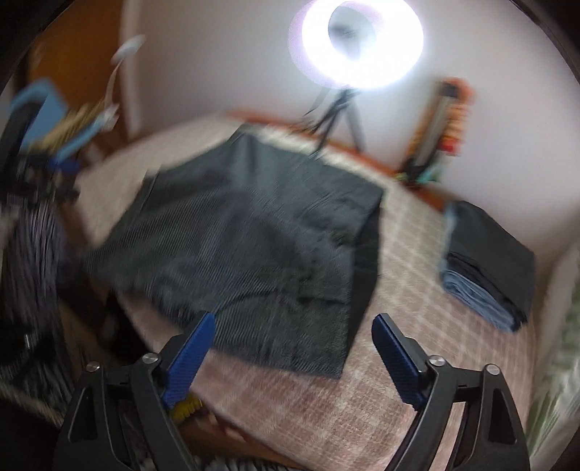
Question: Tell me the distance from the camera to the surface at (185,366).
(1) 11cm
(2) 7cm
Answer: 2

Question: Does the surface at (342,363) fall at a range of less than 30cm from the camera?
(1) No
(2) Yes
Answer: 2

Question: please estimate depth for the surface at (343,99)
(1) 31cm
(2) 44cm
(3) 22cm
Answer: 2

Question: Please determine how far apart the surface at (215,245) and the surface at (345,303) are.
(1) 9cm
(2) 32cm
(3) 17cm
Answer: 3

